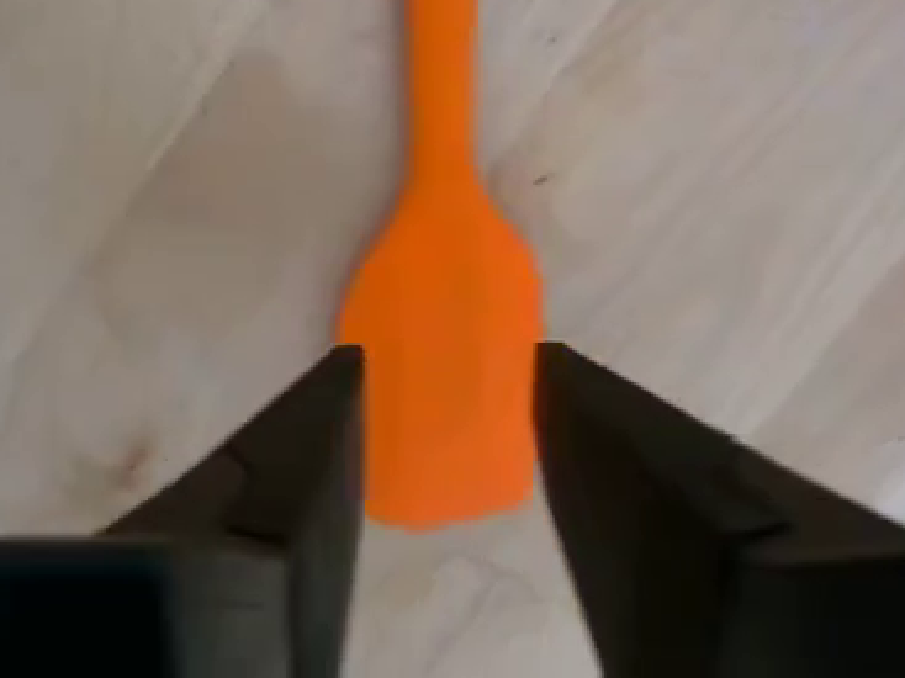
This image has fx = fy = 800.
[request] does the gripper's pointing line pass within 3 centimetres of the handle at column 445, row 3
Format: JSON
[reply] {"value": false}
